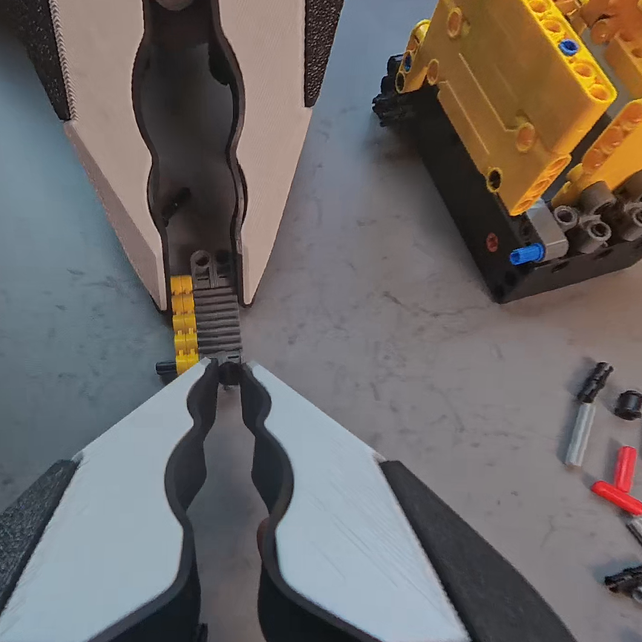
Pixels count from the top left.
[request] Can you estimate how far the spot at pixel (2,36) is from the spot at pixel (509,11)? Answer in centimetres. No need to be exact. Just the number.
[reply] 21
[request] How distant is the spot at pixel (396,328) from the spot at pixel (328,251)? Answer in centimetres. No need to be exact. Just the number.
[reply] 4
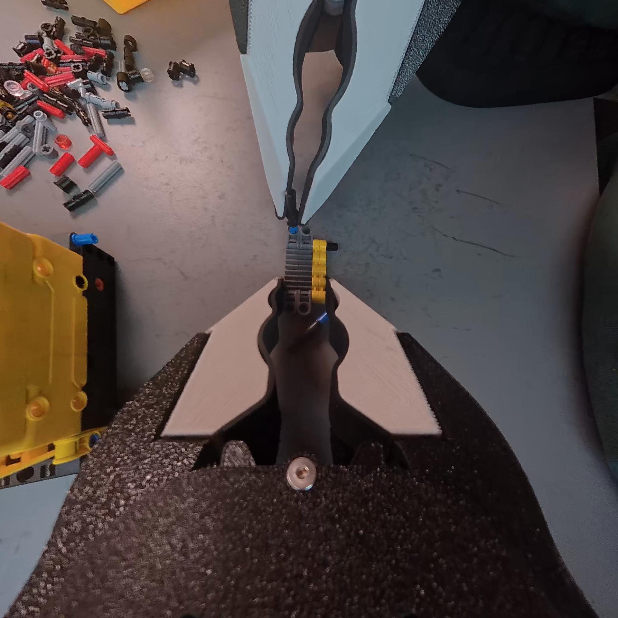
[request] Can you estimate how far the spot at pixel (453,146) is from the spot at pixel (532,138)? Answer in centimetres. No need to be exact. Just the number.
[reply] 7
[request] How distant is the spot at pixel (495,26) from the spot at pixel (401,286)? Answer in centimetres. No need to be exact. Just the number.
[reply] 21
